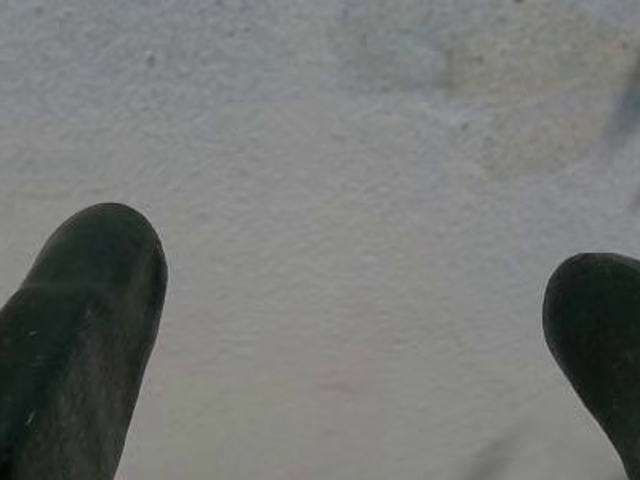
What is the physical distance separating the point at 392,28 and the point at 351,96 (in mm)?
21

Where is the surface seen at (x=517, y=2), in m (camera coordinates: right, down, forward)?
(0.051, -0.062, 0.167)

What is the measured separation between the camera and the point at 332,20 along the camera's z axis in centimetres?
16.2

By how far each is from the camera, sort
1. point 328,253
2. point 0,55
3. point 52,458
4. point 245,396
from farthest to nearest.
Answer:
1. point 245,396
2. point 328,253
3. point 0,55
4. point 52,458

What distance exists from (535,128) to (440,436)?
147mm

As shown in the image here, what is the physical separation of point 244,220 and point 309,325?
0.052 metres

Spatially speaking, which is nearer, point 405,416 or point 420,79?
point 420,79

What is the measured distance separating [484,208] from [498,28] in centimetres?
5.9

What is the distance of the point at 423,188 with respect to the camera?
7.81 inches

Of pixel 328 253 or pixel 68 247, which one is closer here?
pixel 68 247

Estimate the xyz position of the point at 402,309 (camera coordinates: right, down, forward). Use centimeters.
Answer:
(2.9, 2.4, 22.9)

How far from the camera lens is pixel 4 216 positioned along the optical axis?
18.3cm

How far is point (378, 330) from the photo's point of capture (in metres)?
0.234

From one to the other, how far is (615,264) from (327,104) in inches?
3.98

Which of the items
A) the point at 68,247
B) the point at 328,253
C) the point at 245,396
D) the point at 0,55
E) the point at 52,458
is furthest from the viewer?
the point at 245,396

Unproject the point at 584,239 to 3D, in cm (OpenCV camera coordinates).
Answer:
(9.0, 0.0, 22.0)

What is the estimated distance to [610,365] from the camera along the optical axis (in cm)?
8.9

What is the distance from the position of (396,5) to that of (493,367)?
0.152 meters

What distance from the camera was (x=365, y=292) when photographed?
8.73 inches

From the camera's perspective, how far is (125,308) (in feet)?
0.269

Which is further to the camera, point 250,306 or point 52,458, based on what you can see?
point 250,306

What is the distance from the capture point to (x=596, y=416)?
0.308 feet

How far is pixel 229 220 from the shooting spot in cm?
19.5
